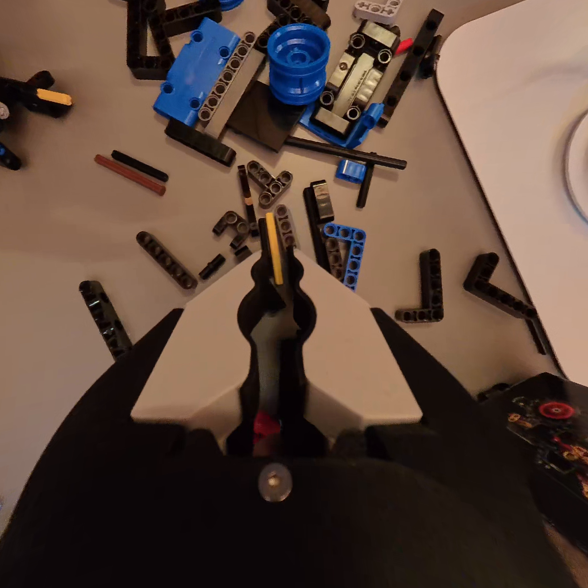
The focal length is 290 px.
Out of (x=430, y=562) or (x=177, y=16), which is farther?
(x=177, y=16)

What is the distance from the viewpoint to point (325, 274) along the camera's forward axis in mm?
112

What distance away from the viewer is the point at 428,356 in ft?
0.266

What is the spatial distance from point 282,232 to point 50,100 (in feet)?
0.421

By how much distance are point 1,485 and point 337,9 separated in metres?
0.316

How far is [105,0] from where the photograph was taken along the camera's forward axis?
14.7cm

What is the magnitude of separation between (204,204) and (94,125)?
0.241 feet

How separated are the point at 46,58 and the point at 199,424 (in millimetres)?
210

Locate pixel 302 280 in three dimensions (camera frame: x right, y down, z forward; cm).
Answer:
(0.3, -0.5, 10.8)

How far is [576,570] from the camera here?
3.77 inches

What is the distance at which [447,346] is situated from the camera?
171 mm

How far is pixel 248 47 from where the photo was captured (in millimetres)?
148

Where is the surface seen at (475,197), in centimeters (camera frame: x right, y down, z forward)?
(10.3, -5.6, 17.0)

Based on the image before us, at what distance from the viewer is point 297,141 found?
154 mm

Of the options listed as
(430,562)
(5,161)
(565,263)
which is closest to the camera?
(430,562)

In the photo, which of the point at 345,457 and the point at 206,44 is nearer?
the point at 345,457

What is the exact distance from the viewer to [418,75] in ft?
0.543
